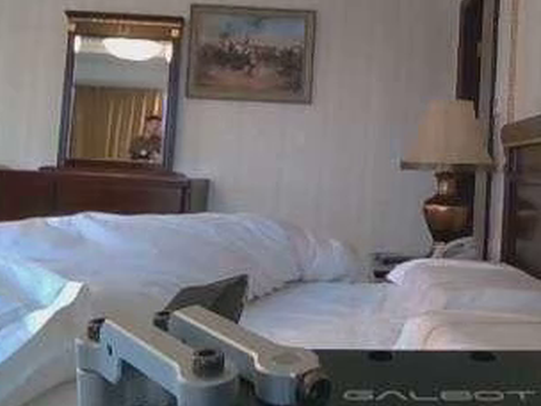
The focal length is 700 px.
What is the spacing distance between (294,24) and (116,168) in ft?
4.48

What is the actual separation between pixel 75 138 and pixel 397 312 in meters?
2.91

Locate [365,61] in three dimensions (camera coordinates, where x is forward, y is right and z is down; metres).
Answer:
(4.139, 0.573, -0.856)

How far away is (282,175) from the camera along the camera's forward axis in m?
4.23

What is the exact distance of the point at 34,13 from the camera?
434.9 cm

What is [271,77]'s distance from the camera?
420.6cm

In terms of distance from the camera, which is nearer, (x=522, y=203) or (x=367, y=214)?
(x=522, y=203)

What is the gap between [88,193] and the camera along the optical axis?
3928mm

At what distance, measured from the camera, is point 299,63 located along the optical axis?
4182 millimetres

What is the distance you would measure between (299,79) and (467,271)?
2.35 meters

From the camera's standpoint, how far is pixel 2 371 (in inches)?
38.45

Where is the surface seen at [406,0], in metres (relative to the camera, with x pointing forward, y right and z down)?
(4.092, 0.822, -1.230)

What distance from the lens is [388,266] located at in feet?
8.78

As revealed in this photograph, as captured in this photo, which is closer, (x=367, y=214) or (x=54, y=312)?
(x=54, y=312)

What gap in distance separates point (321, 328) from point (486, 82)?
5.895 feet

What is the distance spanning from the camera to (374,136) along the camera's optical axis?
415.4 centimetres

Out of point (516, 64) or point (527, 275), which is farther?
point (516, 64)
